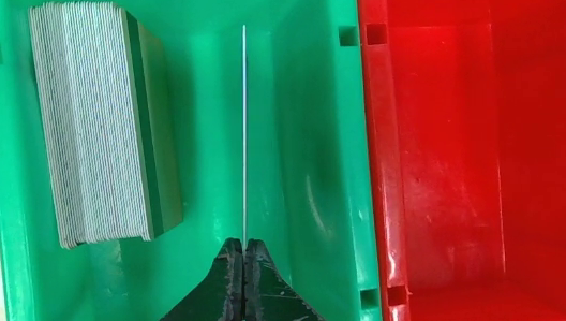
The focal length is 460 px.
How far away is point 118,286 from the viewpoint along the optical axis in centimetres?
20.9

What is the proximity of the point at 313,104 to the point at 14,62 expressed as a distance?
10.3cm

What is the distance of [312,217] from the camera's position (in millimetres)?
191

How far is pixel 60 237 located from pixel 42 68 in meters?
0.059

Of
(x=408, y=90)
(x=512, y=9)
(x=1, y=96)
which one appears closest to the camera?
(x=1, y=96)

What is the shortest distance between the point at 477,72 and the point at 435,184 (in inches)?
2.52

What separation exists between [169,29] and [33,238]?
0.369 feet

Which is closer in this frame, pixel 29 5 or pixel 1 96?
pixel 1 96

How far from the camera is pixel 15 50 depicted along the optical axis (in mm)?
139

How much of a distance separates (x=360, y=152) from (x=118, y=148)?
0.084 m

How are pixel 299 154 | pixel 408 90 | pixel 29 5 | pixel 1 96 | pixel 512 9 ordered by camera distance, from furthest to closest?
pixel 408 90 > pixel 512 9 > pixel 299 154 > pixel 29 5 > pixel 1 96

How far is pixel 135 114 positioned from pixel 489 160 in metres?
0.190

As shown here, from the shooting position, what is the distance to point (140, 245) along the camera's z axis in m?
0.212

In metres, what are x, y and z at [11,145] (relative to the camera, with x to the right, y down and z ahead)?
(-0.082, -0.005, 0.133)

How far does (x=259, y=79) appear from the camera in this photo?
230 mm

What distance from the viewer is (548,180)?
0.746 ft

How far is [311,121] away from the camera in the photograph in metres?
0.181

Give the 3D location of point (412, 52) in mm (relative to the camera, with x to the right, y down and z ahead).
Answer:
(66, -56, 250)

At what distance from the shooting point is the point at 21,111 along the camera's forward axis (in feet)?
0.456

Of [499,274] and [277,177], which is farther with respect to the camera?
[499,274]

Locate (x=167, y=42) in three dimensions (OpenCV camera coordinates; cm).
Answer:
(-5.5, -5.5, 21.8)

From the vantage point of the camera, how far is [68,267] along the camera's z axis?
0.565 ft
